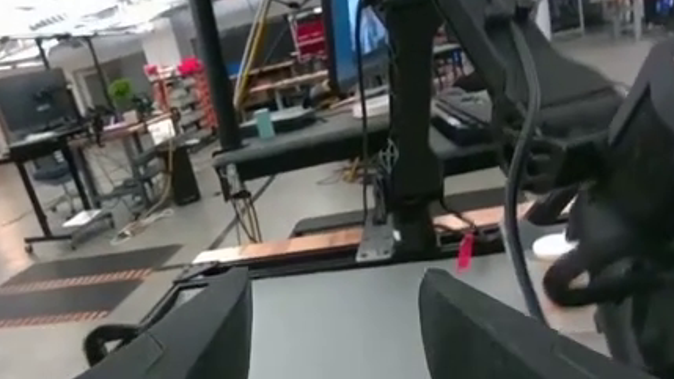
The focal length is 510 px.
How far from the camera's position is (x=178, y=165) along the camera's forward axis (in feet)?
14.481

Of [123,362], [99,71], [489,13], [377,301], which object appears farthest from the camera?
[99,71]

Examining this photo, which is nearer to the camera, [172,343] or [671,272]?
[172,343]

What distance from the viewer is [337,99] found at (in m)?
1.363

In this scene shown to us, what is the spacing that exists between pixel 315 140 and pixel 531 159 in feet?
2.382

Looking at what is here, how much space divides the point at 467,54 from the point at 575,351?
339mm

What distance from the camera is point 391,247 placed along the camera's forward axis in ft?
2.405

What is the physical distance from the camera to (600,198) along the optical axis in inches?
11.17

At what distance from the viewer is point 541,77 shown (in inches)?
13.35

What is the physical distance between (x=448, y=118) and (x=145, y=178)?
393.9cm

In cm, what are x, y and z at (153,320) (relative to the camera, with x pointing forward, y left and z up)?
(68.7, 25.8, -18.3)

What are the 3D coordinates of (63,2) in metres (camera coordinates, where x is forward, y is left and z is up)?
(4.601, 2.586, 1.772)

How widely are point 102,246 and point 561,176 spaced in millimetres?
4089

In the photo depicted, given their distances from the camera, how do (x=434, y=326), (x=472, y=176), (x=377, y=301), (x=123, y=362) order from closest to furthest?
1. (x=123, y=362)
2. (x=434, y=326)
3. (x=377, y=301)
4. (x=472, y=176)

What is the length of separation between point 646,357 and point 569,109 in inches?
5.70

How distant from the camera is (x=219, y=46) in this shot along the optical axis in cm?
103.2

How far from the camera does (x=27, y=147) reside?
3.709m

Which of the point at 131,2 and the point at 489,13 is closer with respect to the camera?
the point at 489,13

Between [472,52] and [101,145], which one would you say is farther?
[101,145]

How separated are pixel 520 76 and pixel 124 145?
4.734m

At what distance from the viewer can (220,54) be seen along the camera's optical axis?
103.6cm

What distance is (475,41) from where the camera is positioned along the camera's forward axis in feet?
1.224

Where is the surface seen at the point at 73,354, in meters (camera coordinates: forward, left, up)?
(2.365, 1.299, -0.812)
